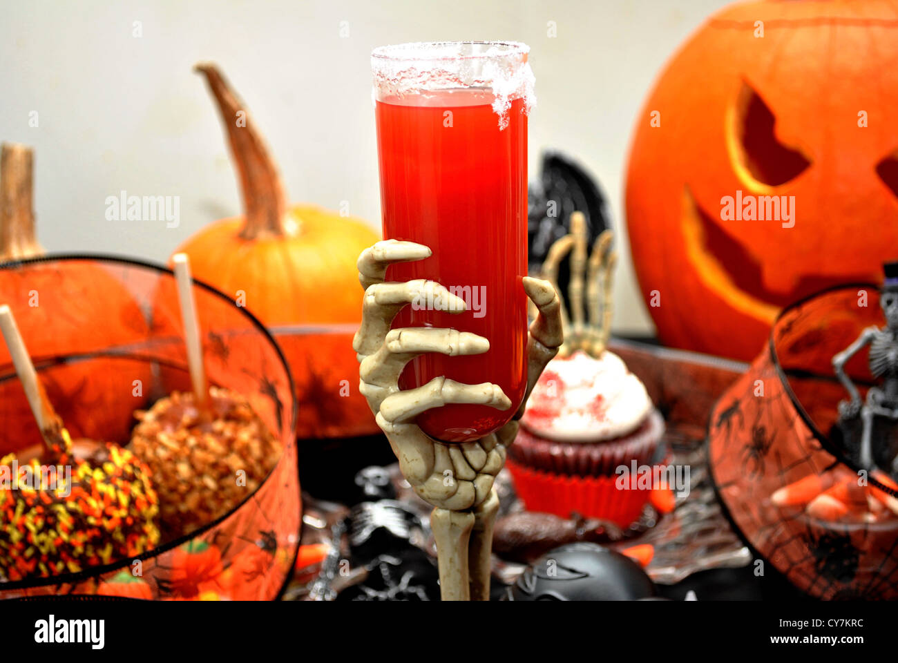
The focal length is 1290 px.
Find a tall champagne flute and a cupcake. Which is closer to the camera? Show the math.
Tall champagne flute: pixel (461, 208), depth ≈ 44.6 cm
Cupcake: pixel (586, 407), depth ≈ 64.5 cm
Compare the depths: 44.6 < 64.5
Closer: tall champagne flute
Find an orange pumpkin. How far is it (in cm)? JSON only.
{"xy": [291, 277], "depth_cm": 75.5}
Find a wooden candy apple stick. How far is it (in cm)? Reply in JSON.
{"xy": [191, 327], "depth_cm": 58.1}
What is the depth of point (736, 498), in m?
0.589
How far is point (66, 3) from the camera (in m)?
0.796
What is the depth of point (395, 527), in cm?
62.3
